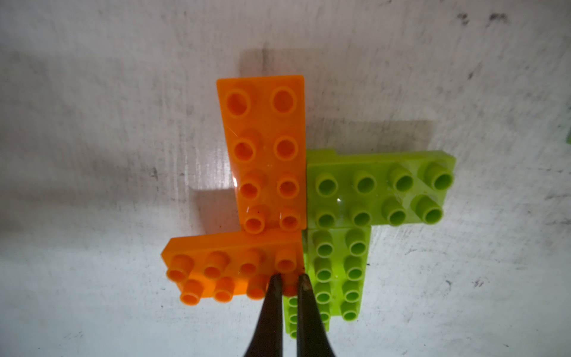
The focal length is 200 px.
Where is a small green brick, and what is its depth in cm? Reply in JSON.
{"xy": [375, 189], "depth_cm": 9.0}
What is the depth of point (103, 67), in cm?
8.8
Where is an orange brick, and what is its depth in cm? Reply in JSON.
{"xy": [262, 104], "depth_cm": 7.4}
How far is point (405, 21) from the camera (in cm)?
8.7
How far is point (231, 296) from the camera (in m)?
0.10
